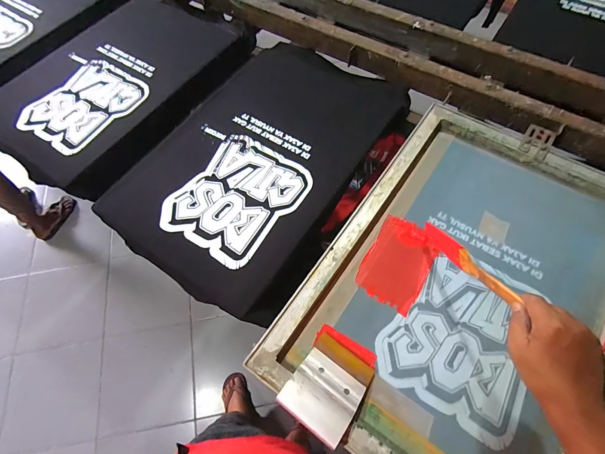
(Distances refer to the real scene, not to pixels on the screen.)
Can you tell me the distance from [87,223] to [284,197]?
4.707ft

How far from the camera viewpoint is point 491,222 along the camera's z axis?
0.605 m

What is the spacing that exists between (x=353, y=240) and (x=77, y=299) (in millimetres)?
1537

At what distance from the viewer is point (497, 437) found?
0.439 metres

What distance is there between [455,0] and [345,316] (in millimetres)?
941

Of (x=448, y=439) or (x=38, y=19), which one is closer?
(x=448, y=439)

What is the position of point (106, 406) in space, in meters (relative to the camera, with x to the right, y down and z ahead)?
(-0.791, 0.725, 1.201)

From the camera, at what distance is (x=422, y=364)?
488mm

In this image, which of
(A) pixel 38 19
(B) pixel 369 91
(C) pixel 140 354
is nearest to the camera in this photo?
(B) pixel 369 91

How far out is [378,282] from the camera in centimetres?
55.2

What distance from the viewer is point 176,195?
643mm

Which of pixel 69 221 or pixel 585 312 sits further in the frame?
pixel 69 221

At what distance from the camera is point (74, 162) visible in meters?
0.686

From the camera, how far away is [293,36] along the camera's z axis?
0.868 m

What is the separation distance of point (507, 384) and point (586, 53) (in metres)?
0.925

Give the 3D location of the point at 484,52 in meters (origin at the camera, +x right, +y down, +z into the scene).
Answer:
(0.431, -0.412, 0.781)

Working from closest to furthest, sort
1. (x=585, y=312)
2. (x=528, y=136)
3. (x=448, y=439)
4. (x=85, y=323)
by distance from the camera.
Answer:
(x=448, y=439)
(x=585, y=312)
(x=528, y=136)
(x=85, y=323)

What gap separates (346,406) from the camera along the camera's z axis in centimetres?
42.4

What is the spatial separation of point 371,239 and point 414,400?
27.1cm

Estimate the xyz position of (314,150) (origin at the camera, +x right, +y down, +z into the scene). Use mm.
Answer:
(24, -166, 695)

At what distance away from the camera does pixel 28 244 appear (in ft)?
5.259

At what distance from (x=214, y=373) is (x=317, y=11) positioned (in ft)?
4.480
